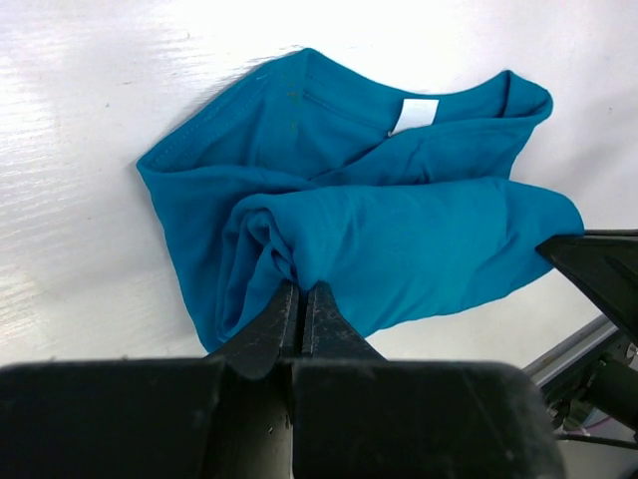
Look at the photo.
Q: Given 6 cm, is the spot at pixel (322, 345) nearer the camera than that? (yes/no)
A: No
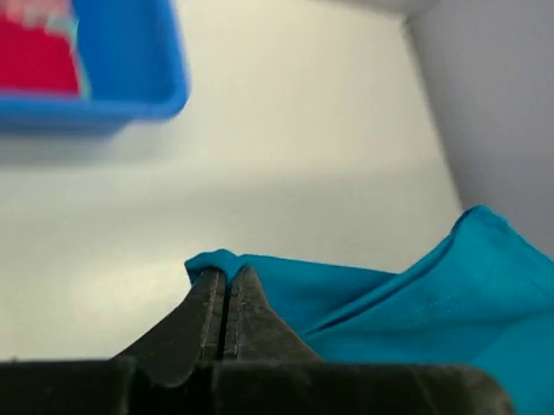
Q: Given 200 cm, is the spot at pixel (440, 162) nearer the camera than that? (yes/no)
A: Yes
